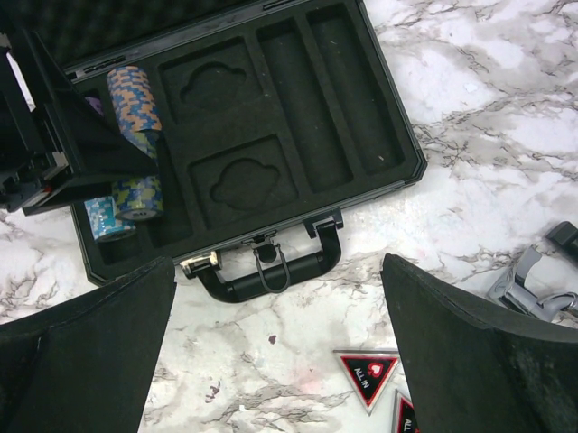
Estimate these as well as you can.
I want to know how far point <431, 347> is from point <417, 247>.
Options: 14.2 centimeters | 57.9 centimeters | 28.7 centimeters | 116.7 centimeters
28.7 centimeters
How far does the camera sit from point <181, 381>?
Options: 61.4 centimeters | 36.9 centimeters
36.9 centimeters
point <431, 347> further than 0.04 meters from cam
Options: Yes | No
Yes
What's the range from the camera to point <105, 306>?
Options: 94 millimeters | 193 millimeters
94 millimeters
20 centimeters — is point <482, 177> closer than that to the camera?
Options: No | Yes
No
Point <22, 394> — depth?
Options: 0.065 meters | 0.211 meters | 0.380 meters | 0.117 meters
0.065 meters
